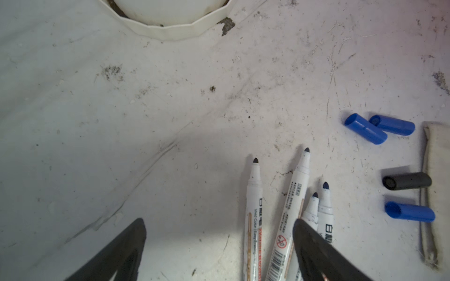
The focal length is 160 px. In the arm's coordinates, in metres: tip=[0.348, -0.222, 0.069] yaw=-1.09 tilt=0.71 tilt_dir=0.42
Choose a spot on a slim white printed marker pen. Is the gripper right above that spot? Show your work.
Slim white printed marker pen: at (282, 254)
Where the gripper would land: (216, 213)
Error right in the image ≈ 0.052 m
Error up in the image ≈ -0.028 m
Image right, in the arm's axes = (cos(yaw), sin(yaw)) = (cos(-1.09), sin(-1.09)) = (0.462, -0.887)
Image up, in the arm's axes = (-sin(yaw), cos(yaw)) = (0.887, 0.462)
Move = error right · image right + error up · image up = 0.052 · (0.462, -0.887) + (-0.028) · (0.887, 0.462) = (-0.001, -0.059) m
New position = tip + move = (0.348, -0.222) + (-0.001, -0.059) = (0.347, -0.281) m
Distance to move = √((-0.001)² + (-0.059)²) = 0.059 m
Lined up (within 0.02 m)? 0.059 ≥ 0.02, so no
